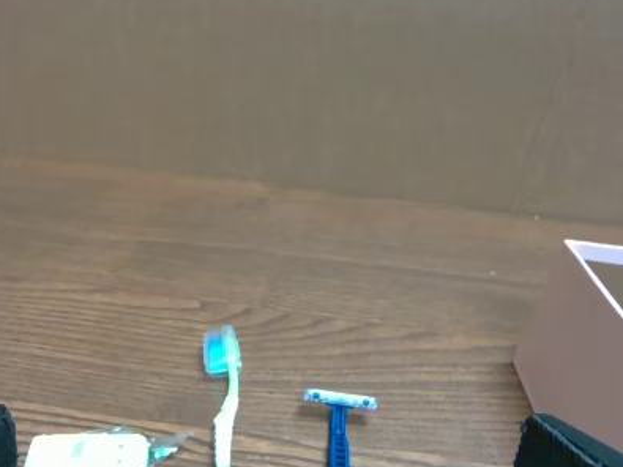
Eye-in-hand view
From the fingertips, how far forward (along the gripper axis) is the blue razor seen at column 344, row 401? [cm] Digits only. 16.8
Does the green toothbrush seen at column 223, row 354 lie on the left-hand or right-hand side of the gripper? left
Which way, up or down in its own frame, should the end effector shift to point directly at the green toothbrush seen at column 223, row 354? down
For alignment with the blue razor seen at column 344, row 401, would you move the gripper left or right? right
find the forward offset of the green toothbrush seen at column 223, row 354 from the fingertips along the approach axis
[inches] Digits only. 8.0
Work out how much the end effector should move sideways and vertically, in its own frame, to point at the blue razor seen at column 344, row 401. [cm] right 4.5 and down 14.6
